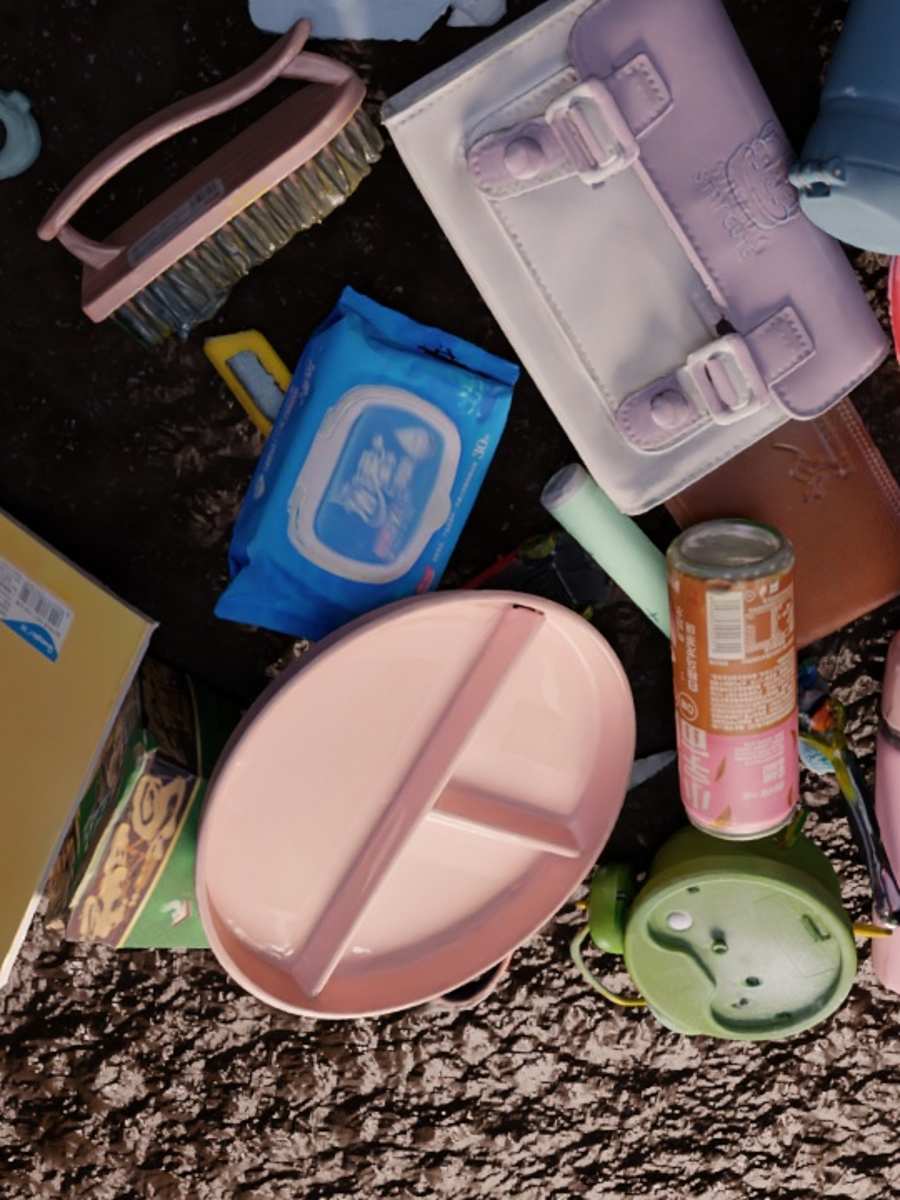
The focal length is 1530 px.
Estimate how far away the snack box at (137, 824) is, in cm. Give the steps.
Opposite edges: (157, 662), (117, 948)
True size across the line of sight ≈ 13.9 cm
Size in pixels = √((157 - 117)² + (948 - 662)²) = 289 px
Distance = focal length · true size / size in pixels = 1530 · 13.9 / 289 = 73.6 cm
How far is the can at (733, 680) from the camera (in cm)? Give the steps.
Opposite edges: (729, 520), (739, 840)
True size across the line of sight ≈ 15.0 cm
Size in pixels = √((739 - 729)² + (840 - 520)²) = 320 px
Distance = focal length · true size / size in pixels = 1530 · 15.0 / 320 = 71.7 cm
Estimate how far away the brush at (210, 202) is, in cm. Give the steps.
Opposite edges: (81, 305), (354, 69)
True size across the line of sight ≈ 14.9 cm
Size in pixels = √((354 - 81)² + (305 - 69)²) = 361 px
Distance = focal length · true size / size in pixels = 1530 · 14.9 / 361 = 63.1 cm
